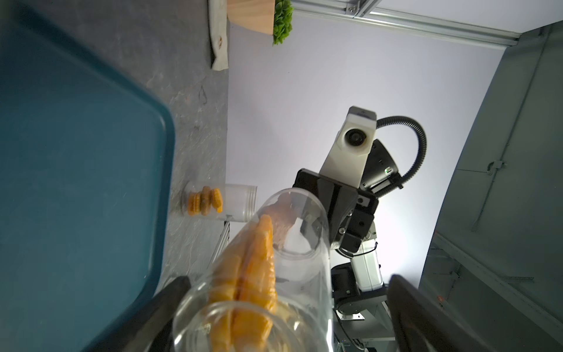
**Question:** Gripper needs to go left or right to reach the blue tray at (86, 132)?
**Answer:** It's left for the blue tray.

**Question:** At what distance from the camera does the blue tray appear?
**Answer:** 14.3 cm.

**Question:** From the wrist camera's point of view, how high or low is the blue tray relative to the gripper's aim?
**Answer:** Just 4.8 cm up.

